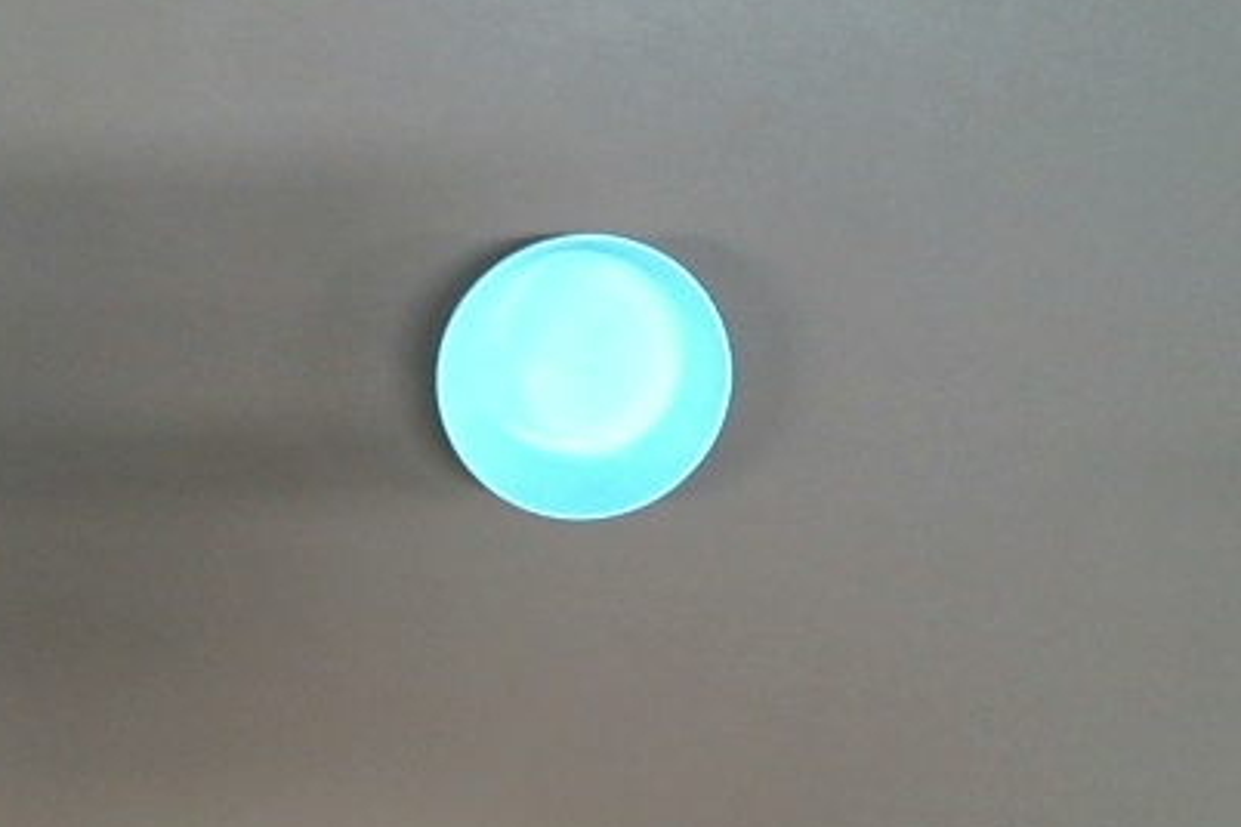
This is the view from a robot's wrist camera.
The estimated depth of the blue bowl located at <584, 356> from the camera is 519 millimetres.
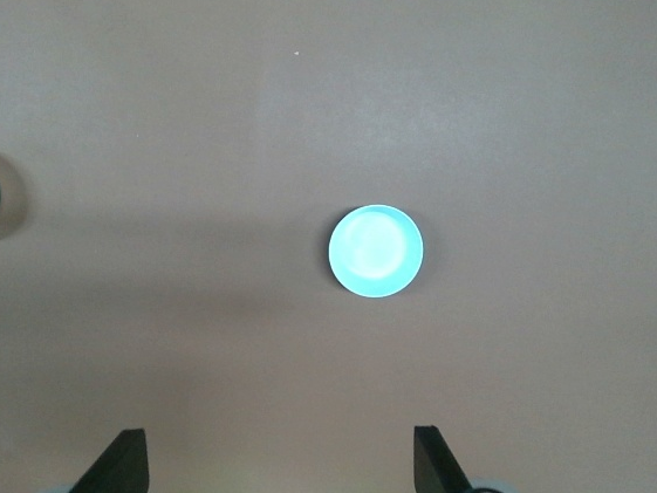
The estimated depth of the blue bowl located at <376, 239> from the camera is 608 millimetres.
